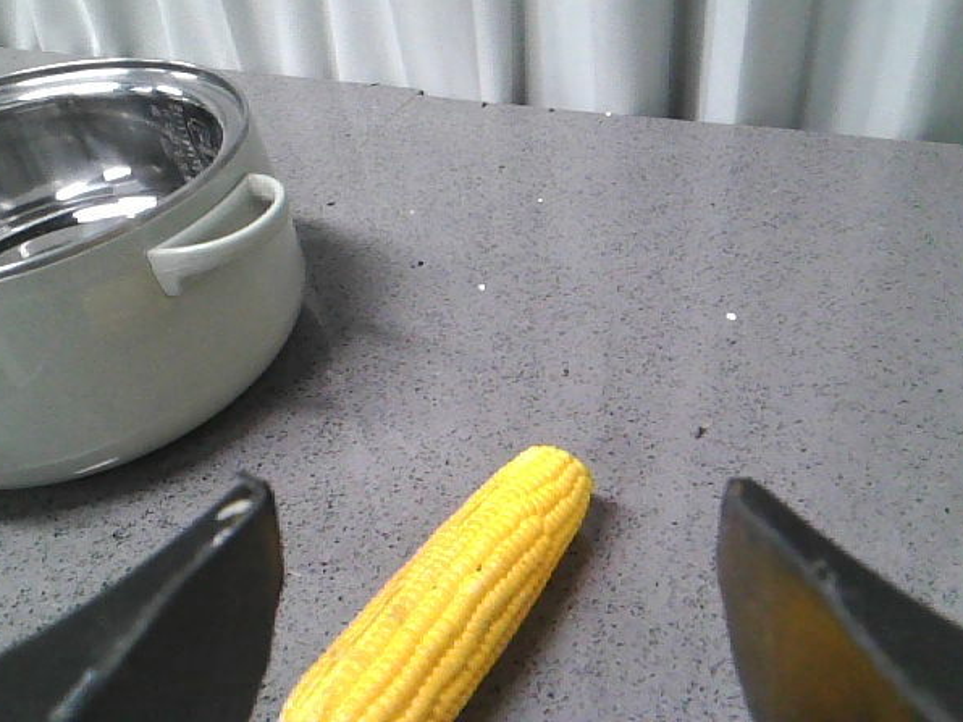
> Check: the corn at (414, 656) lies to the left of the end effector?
yes
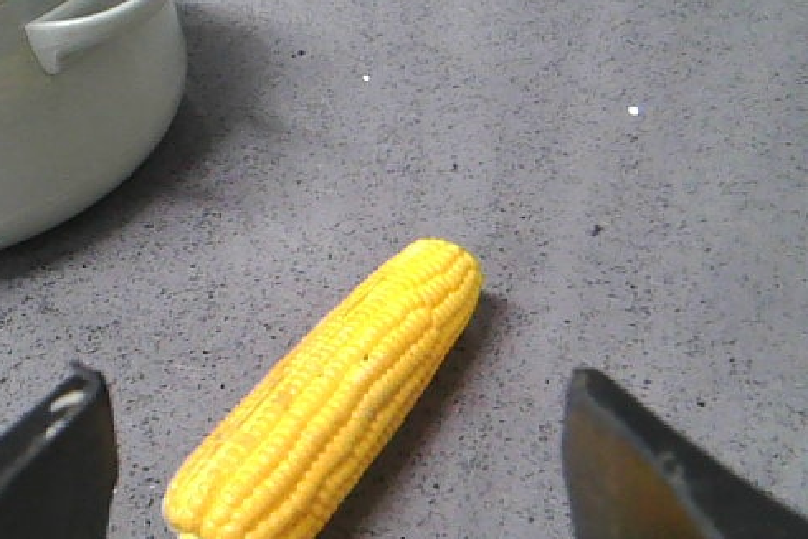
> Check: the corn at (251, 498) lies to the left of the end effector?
yes
